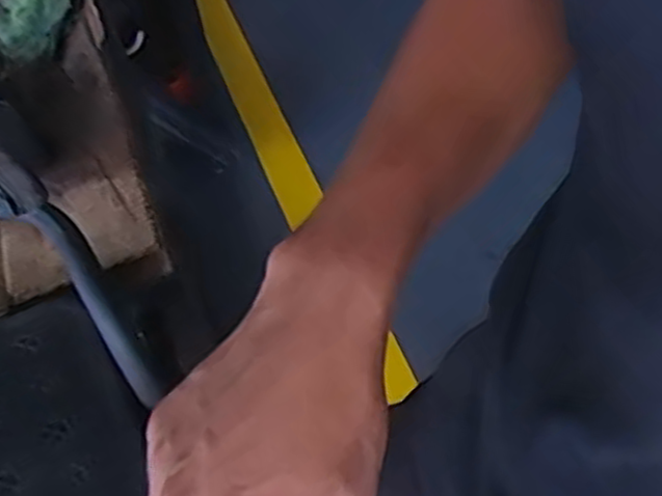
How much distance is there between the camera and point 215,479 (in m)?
0.29

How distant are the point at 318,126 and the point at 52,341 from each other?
6.171 ft

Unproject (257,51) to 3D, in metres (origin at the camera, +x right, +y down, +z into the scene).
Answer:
(-0.192, -0.540, 2.132)

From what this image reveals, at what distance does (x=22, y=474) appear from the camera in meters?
0.51

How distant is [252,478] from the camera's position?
0.928 ft

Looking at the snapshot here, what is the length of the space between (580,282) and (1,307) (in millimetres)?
523

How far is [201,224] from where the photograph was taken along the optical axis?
172.1 centimetres

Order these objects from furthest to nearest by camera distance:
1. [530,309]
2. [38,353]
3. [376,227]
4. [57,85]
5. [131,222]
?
[57,85]
[131,222]
[38,353]
[530,309]
[376,227]

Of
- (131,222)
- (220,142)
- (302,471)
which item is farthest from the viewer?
(220,142)

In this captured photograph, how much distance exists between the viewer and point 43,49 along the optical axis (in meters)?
0.85

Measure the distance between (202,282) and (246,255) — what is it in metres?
0.12

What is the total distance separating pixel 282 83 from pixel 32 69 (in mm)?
1460

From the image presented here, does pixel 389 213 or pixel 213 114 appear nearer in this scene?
pixel 389 213

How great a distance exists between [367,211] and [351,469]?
0.350 feet

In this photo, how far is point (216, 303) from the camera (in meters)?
1.72

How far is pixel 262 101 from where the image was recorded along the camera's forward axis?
214.5 cm

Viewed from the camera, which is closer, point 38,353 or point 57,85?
point 38,353

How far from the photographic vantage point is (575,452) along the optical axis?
0.30 metres

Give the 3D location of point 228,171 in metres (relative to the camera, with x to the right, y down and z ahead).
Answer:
(-0.223, -0.173, 1.769)

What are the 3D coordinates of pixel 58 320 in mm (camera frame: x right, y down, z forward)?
(-190, 52, 577)

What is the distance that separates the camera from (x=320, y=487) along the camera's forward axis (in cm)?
28.8

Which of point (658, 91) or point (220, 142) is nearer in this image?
point (658, 91)

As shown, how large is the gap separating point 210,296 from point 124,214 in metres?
1.02
